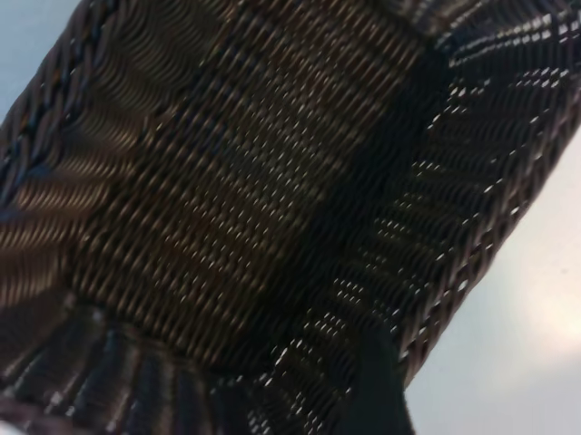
**Depth-wise, the spot at pixel (491, 305) or the spot at pixel (5, 66): which comes first?**
the spot at pixel (5, 66)

**What's the spatial distance between the spot at pixel (5, 66) and the spot at pixel (566, 244) (inches)? A rough figure will do.**
approximately 18 inches

**depth of the spot at pixel (426, 391)
(Unit: inches) A rough figure will do.**
approximately 17 inches

**For this image, determine the depth of the spot at pixel (566, 244). (Unit: inches) A rough figure will do.**
approximately 17 inches

**What's the camera's distance to the spot at pixel (444, 389) (inches)? A rough figure will do.**
approximately 17 inches

**Tell me how far into the scene the spot at pixel (497, 363) sits, measured from the camera. (Unit: inches) A rough figure will do.**
approximately 18 inches

